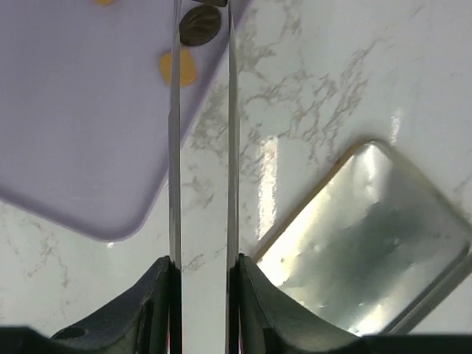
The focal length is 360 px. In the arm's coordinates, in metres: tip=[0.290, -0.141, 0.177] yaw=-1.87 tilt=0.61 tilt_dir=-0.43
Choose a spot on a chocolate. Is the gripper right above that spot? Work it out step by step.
Chocolate: pixel (199, 26)
Going straight down, the gripper lands at: (187, 188)
Gap right in the image ≈ 0.009 m
Gap up in the image ≈ 0.123 m
Image right, in the arm's axes = (cos(yaw), sin(yaw)) = (cos(-1.87), sin(-1.87)) = (-0.295, -0.956)
Image up, in the arm's axes = (-sin(yaw), cos(yaw)) = (0.956, -0.295)
Move = gap right × image right + gap up × image up = 0.009 × (-0.295, -0.956) + 0.123 × (0.956, -0.295) = (0.115, -0.045) m
New position = tip + move = (0.290, -0.141) + (0.115, -0.045) = (0.405, -0.186) m
Length of the move = √(0.115² + (-0.045)²) = 0.123 m
Lined up (within 0.02 m)? 0.123 ≥ 0.02, so no
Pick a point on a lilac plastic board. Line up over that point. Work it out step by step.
Lilac plastic board: pixel (40, 96)
Going straight down, the gripper lands at: (187, 188)
Gap right in the image ≈ -0.113 m
Gap up in the image ≈ 0.076 m
Image right, in the arm's axes = (cos(yaw), sin(yaw)) = (cos(-1.87), sin(-1.87)) = (-0.295, -0.956)
Image up, in the arm's axes = (-sin(yaw), cos(yaw)) = (0.956, -0.295)
Move = gap right × image right + gap up × image up = -0.113 × (-0.295, -0.956) + 0.076 × (0.956, -0.295) = (0.106, 0.086) m
New position = tip + move = (0.290, -0.141) + (0.106, 0.086) = (0.396, -0.055) m
Length of the move = √(0.106² + 0.086²) = 0.136 m
Lined up before moving (within 0.02 m)? 0.136 ≥ 0.02, so no
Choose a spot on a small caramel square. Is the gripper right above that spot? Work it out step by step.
Small caramel square: pixel (187, 63)
Going straight down, the gripper lands at: (187, 188)
Gap right in the image ≈ 0.001 m
Gap up in the image ≈ 0.100 m
Image right, in the arm's axes = (cos(yaw), sin(yaw)) = (cos(-1.87), sin(-1.87)) = (-0.295, -0.956)
Image up, in the arm's axes = (-sin(yaw), cos(yaw)) = (0.956, -0.295)
Move = gap right × image right + gap up × image up = 0.001 × (-0.295, -0.956) + 0.100 × (0.956, -0.295) = (0.095, -0.030) m
New position = tip + move = (0.290, -0.141) + (0.095, -0.030) = (0.385, -0.171) m
Length of the move = √(0.095² + (-0.030)²) = 0.100 m
Lined up (within 0.02 m)? 0.100 ≥ 0.02, so no
